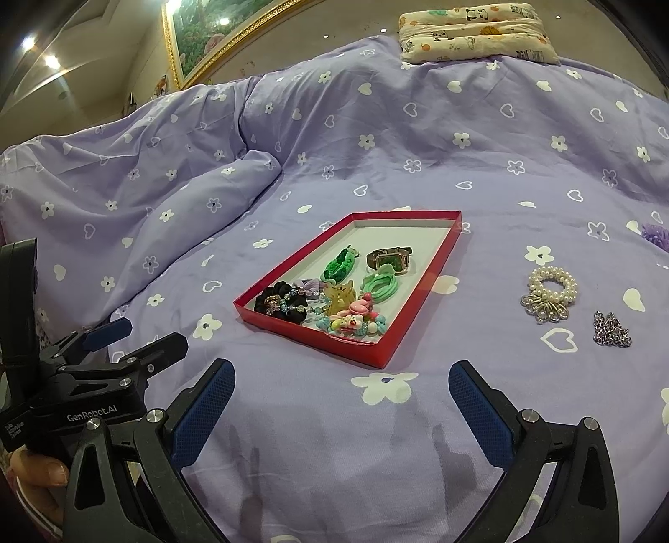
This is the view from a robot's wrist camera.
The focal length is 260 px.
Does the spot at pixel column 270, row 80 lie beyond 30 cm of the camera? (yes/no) Yes.
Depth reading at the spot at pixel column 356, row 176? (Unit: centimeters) 60.9 cm.
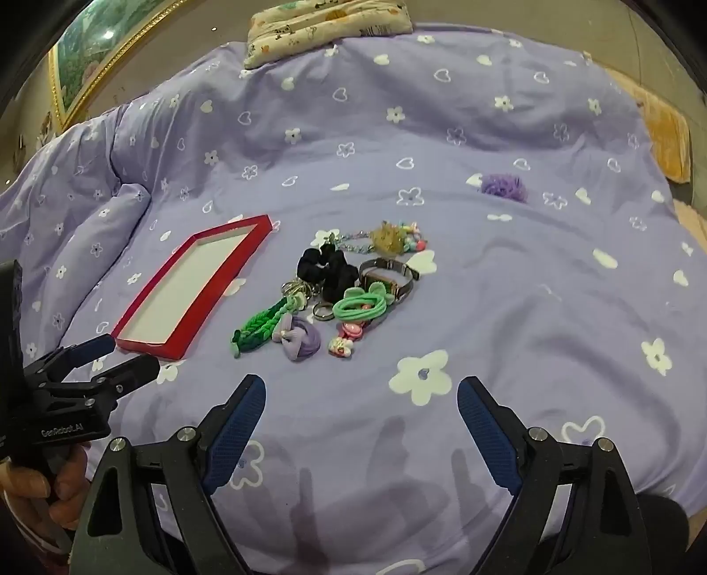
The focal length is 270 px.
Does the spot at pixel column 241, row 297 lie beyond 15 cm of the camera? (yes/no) Yes.
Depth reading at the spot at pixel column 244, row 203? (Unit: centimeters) 54.6 cm.
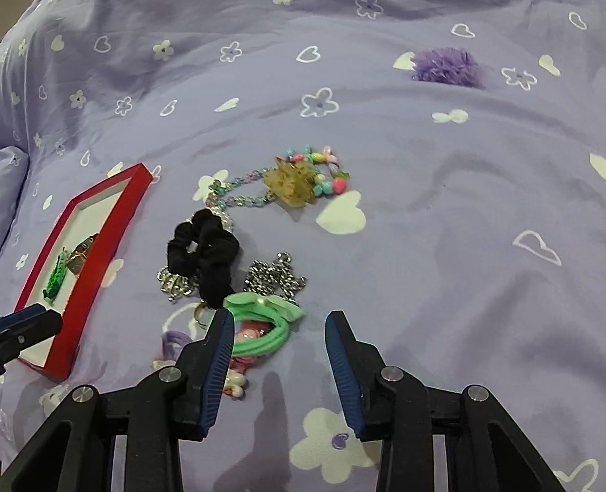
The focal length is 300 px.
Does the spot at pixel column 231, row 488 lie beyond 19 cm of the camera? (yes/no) No.
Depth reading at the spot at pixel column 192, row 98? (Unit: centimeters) 41.3 cm.
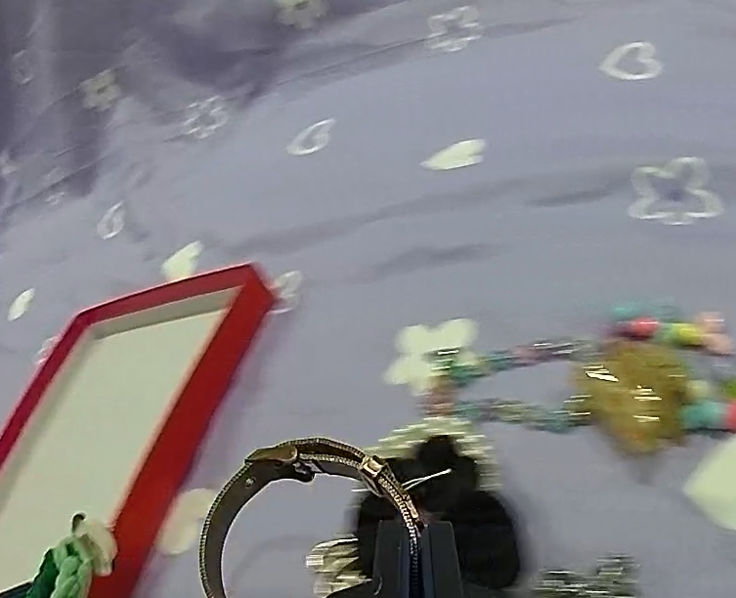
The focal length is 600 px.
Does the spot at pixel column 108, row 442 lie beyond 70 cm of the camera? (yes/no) No.
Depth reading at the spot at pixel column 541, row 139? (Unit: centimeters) 34.4 cm.
